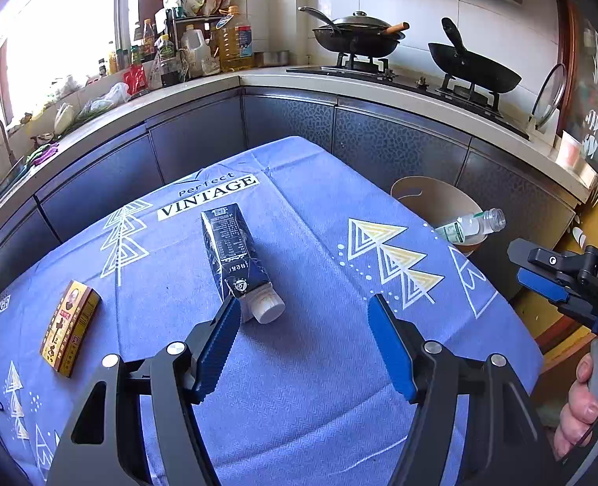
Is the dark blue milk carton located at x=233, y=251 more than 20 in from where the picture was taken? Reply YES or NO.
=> NO.
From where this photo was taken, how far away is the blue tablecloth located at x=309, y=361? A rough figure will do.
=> 20 cm.
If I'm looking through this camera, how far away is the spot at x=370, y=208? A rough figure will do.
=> 33 cm.
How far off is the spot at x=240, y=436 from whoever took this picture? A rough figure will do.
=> 15 cm.
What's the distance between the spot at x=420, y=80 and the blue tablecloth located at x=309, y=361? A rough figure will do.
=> 71 cm.
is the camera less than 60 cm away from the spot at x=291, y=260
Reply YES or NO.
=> YES.
